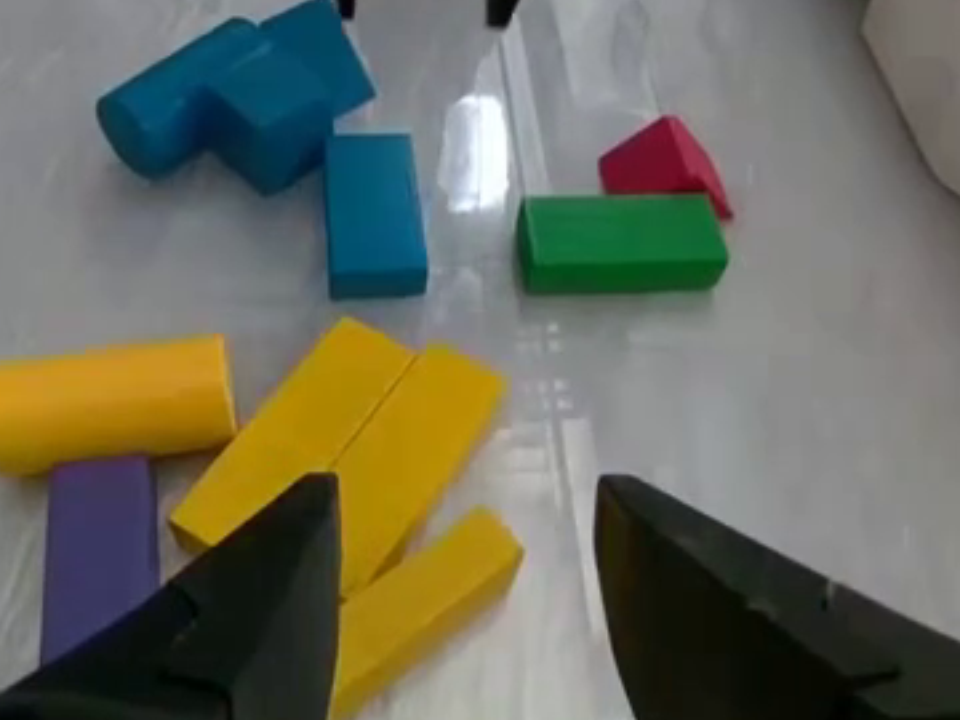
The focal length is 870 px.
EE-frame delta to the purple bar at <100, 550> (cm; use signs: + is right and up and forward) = [-7.7, -5.7, 7.9]
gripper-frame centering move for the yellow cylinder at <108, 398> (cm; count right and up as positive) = [-7.9, -2.8]
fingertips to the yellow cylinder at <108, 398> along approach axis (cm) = 10.1
